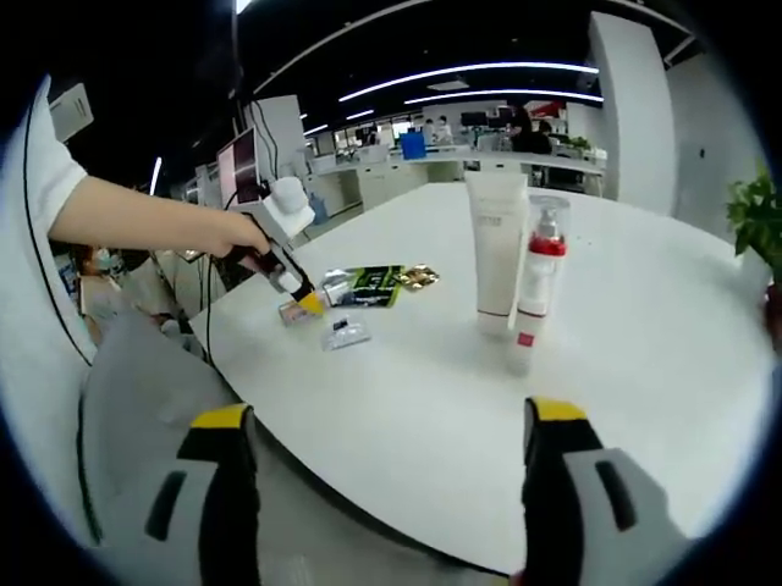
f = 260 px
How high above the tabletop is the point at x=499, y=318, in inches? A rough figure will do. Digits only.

1

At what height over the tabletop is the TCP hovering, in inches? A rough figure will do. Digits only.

4

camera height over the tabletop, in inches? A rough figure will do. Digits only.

9

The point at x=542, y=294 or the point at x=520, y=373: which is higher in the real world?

point at x=542, y=294

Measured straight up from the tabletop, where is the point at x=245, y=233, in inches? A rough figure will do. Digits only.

6

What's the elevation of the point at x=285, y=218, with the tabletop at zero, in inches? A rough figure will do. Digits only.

6

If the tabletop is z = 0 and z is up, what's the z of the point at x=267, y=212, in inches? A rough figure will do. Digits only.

7

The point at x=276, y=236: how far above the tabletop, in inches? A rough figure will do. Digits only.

6

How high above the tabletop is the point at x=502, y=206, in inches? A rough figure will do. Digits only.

6

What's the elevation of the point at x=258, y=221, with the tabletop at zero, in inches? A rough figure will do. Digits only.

7

